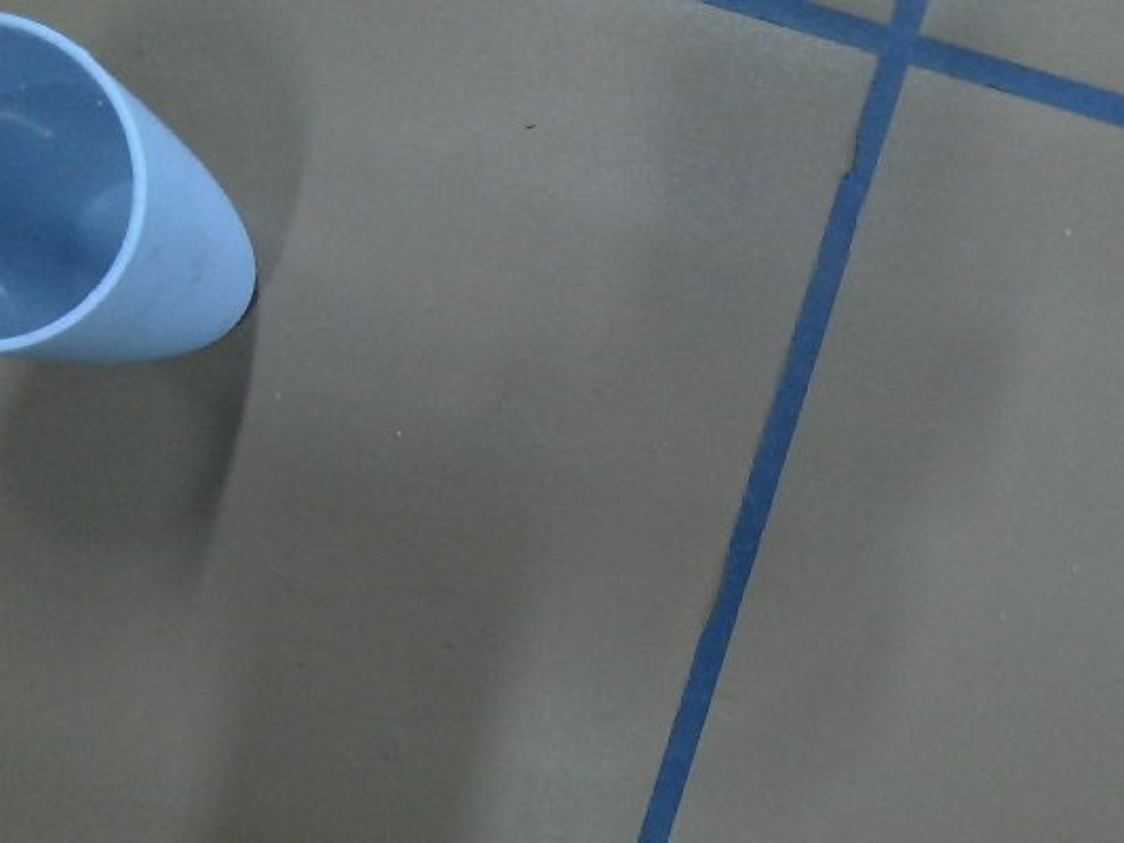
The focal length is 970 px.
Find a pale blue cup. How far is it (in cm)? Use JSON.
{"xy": [85, 241], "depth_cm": 30.3}
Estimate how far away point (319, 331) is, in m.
0.327
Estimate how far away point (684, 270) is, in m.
0.325
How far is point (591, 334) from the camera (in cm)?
32.6
